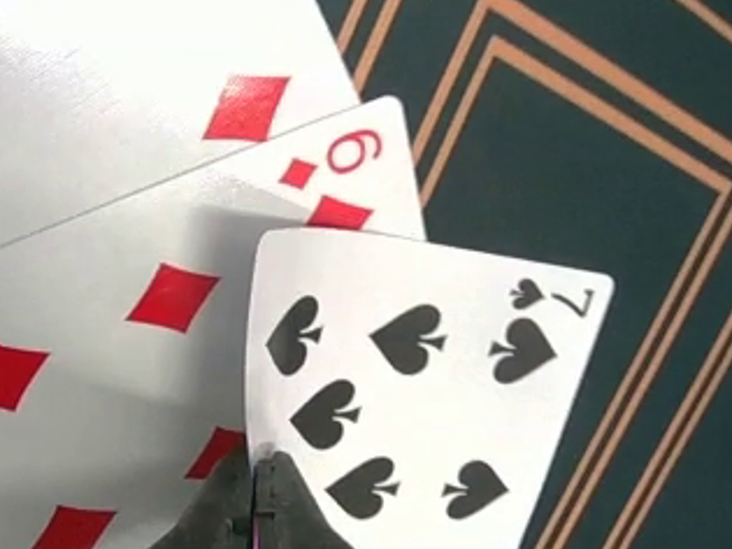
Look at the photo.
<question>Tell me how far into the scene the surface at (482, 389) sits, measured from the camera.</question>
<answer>6.8 in.</answer>
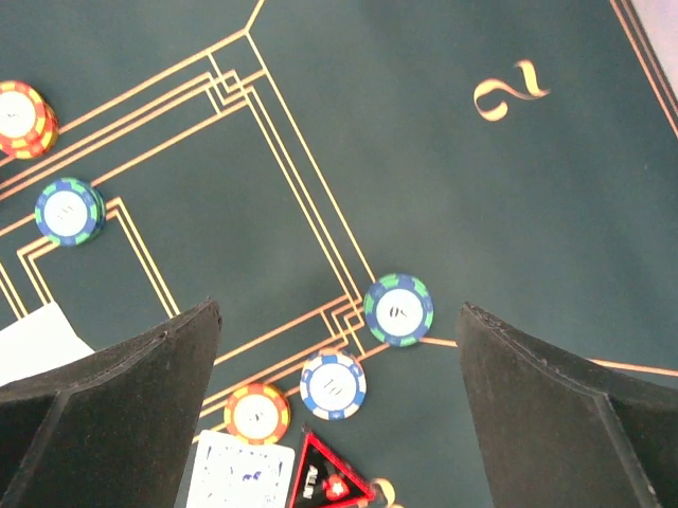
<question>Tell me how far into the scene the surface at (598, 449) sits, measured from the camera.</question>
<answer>2.6 in.</answer>
